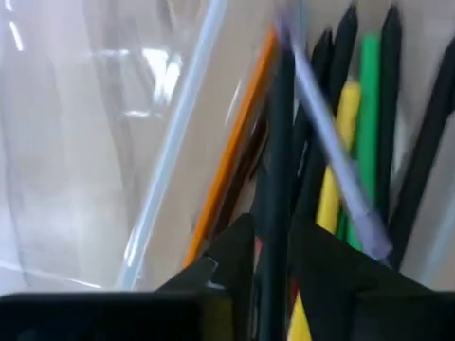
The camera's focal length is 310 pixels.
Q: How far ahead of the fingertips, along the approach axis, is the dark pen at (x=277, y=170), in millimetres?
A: 48 mm.
